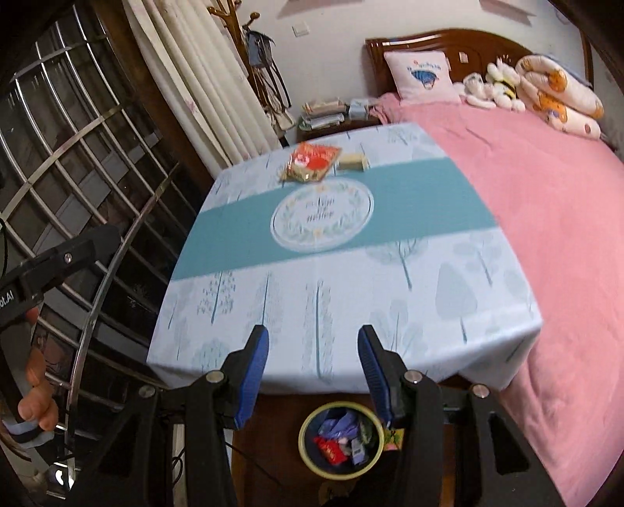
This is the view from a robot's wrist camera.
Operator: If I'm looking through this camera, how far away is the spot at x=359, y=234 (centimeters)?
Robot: 38.2 centimeters
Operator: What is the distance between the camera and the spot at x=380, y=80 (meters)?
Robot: 1.098 meters
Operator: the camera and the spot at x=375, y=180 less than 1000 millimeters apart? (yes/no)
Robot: yes
